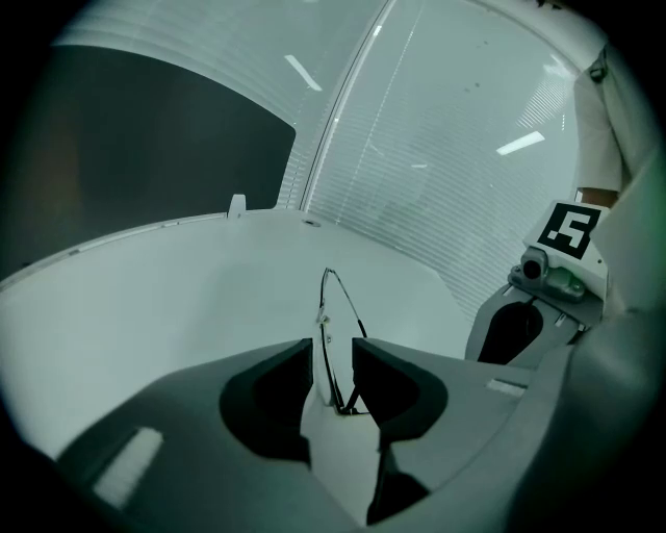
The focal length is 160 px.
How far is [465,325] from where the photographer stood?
264mm

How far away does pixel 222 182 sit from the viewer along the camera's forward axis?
251 millimetres

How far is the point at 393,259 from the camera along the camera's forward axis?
18.42 inches

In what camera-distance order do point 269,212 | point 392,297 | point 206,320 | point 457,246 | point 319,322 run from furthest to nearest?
point 457,246
point 269,212
point 392,297
point 319,322
point 206,320

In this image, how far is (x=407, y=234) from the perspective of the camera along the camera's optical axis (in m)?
0.567

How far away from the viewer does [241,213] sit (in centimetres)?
33.0

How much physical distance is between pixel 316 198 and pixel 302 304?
0.570 meters

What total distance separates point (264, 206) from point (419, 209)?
1.747 ft

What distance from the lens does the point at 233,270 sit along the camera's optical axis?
0.586 ft

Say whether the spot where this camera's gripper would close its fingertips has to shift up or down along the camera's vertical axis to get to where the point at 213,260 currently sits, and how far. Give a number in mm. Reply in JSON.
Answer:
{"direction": "up", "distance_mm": 59}

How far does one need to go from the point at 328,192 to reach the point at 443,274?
581mm

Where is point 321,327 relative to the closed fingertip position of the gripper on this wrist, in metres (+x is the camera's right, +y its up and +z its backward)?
(-0.021, -0.011, -0.046)

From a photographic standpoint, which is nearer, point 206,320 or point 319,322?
point 206,320

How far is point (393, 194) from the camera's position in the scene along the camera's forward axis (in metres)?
0.545

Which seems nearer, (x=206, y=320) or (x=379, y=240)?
(x=206, y=320)

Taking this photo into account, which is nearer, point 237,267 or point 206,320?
point 206,320

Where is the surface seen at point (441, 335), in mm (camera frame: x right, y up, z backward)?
(172, -112, -209)

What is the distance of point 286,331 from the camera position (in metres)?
0.137

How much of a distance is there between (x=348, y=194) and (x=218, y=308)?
59.7 cm

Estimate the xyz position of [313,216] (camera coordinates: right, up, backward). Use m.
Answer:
(-0.080, 0.199, -0.613)

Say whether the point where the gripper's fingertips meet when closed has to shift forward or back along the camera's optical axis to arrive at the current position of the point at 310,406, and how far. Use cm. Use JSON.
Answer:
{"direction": "back", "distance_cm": 2.3}

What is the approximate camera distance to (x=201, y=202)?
0.230 meters

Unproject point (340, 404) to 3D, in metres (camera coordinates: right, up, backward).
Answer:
(0.006, -0.117, -0.106)

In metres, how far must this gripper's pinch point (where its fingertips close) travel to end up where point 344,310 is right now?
0.083

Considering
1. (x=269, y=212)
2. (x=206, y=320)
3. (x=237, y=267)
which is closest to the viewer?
(x=206, y=320)

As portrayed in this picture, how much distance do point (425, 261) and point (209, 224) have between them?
0.683 metres

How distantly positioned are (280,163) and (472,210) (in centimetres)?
68.2
